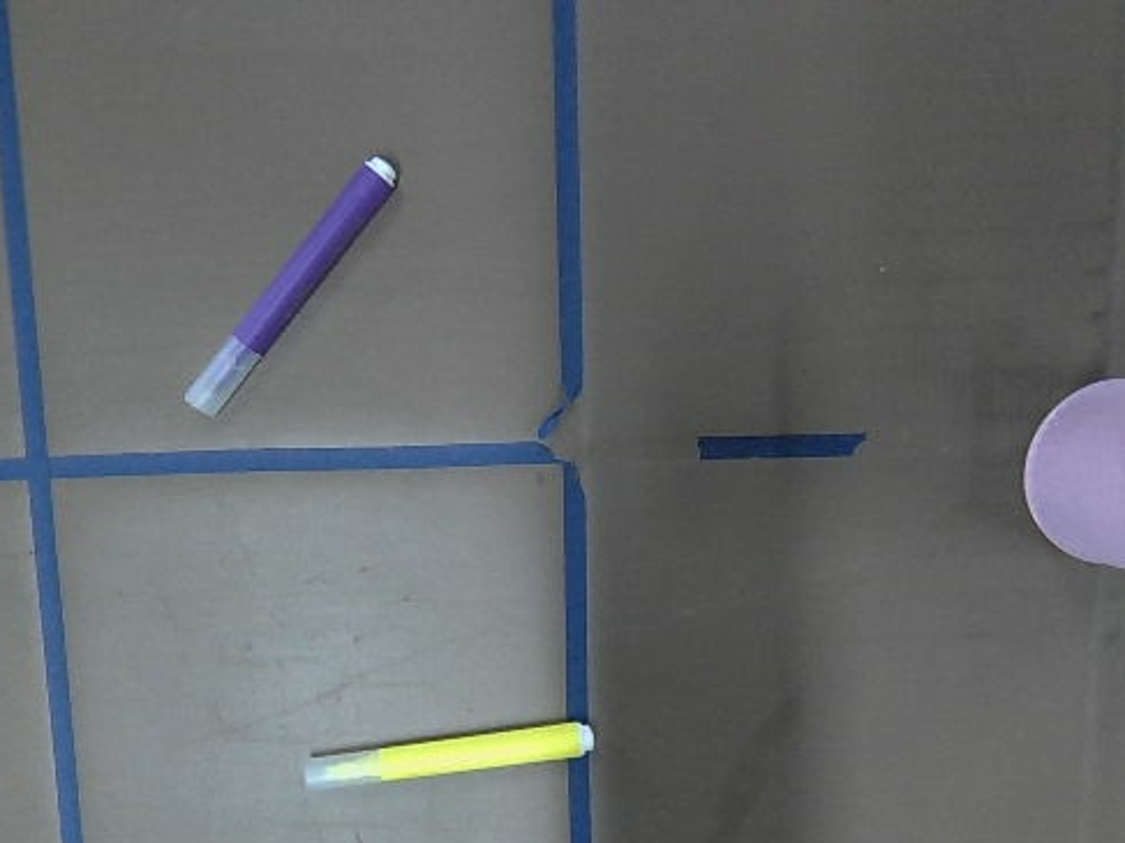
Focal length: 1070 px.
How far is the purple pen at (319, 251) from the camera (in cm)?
46.3
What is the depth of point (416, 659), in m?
0.489
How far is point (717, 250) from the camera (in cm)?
46.2
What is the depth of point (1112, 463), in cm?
39.9
